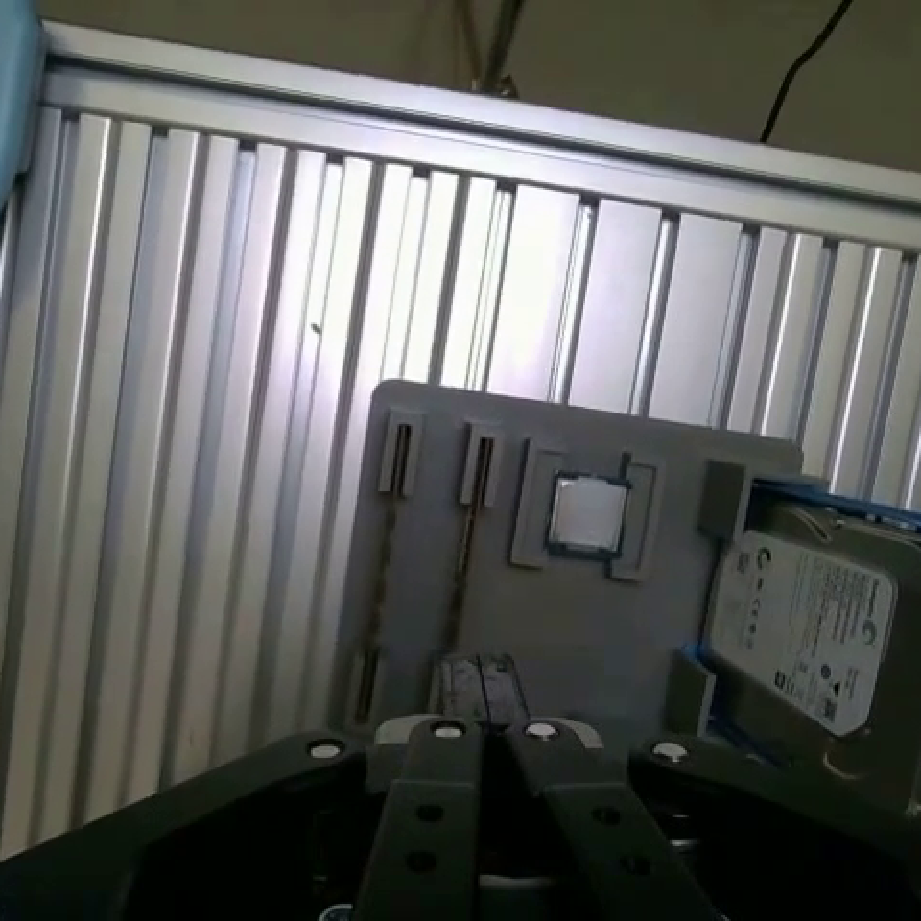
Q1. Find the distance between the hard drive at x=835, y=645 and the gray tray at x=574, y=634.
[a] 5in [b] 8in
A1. a

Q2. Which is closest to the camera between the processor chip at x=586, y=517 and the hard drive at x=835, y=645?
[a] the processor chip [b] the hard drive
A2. b

